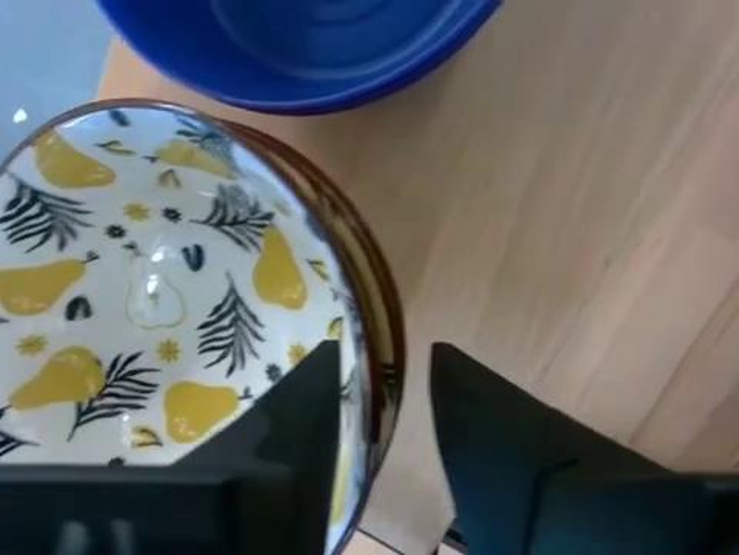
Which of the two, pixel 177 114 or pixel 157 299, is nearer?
pixel 177 114

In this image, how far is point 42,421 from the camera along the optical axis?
0.421ft

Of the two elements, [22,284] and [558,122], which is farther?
[558,122]

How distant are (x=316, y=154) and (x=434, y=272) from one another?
0.194 ft

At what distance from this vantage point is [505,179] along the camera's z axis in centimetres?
16.6

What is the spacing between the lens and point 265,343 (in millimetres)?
144

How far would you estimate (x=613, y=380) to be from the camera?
0.309 metres

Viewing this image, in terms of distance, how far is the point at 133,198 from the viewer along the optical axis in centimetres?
13.2

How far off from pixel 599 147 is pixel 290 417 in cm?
13.6

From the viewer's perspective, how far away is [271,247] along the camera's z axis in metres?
0.137

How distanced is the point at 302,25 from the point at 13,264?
0.381 ft

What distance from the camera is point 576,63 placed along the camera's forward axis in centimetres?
15.6

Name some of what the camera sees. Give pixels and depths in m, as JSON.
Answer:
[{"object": "pear-patterned mini bowl", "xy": [145, 293], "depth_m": 0.145}]

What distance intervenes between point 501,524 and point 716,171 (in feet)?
0.936

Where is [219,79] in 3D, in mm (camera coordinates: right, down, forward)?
(-43, -56, 140)

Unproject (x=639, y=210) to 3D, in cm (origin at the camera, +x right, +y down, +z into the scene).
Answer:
(8.5, -2.1, 15.9)

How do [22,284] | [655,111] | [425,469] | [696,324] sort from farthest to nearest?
[696,324] → [425,469] → [655,111] → [22,284]

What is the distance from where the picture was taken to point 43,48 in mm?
1168
